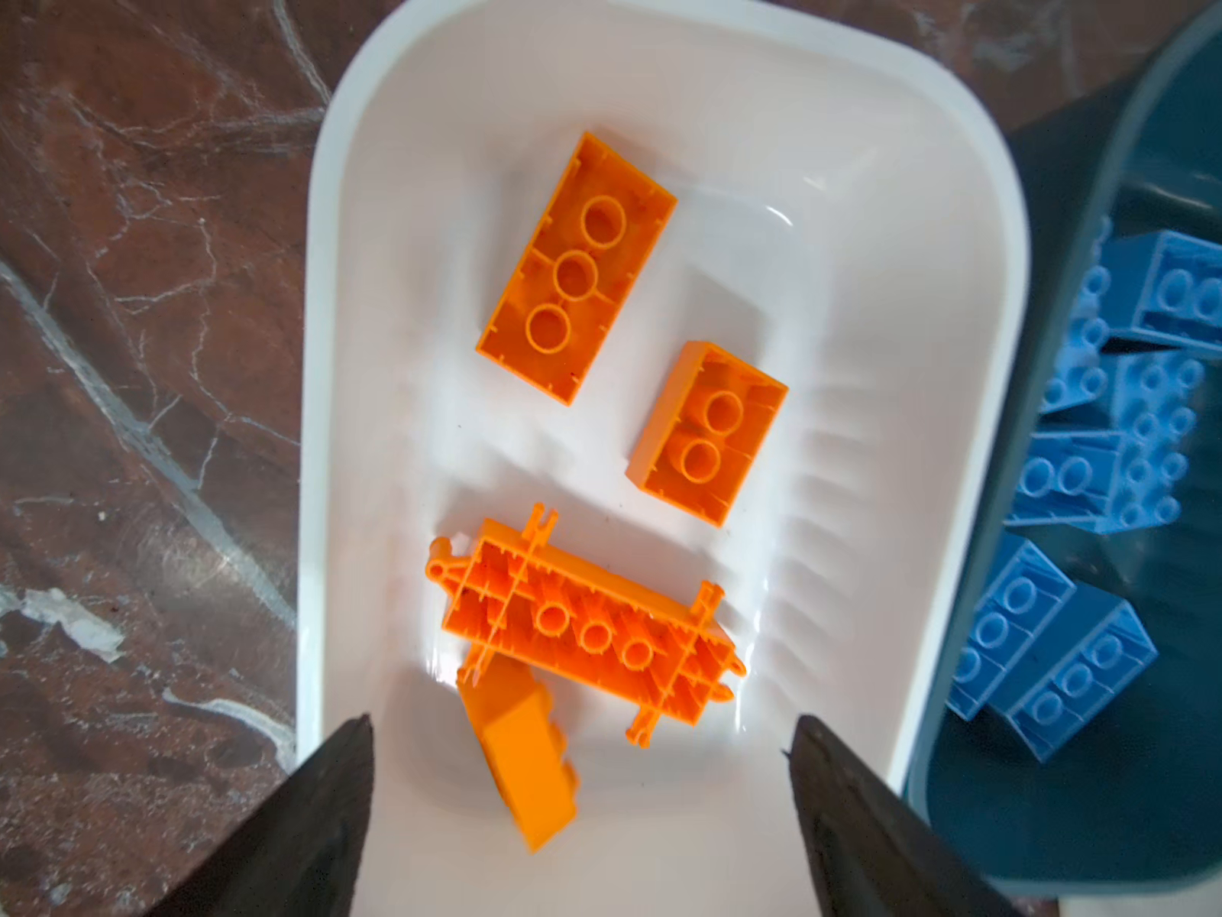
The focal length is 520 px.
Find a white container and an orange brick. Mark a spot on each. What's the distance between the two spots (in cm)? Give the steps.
White container: at (839, 256), depth ≈ 16.8 cm
Orange brick: at (544, 609), depth ≈ 16.8 cm
Offset across the image ≈ 14.5 cm
Depth offset = 16.8 - 16.8 = 0.0 cm
Distance = sqrt(offset across the image^2 + depth offset^2) = sqrt(14.5^2 + 0.0^2) = 14.5 cm
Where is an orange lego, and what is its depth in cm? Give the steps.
Pixel: (606, 218)
Opposite edges: (529, 243), (627, 295)
Size in pixels = sqrt((627 - 529)^2 + (295 - 243)^2) = 111 px
Actual size ≈ 3.2 cm
Distance = focal length * actual size / size in pixels = 520 * 3.2 / 111 = 15.0 cm
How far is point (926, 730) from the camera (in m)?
0.146
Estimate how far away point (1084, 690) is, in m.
0.210
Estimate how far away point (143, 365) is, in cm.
15.8
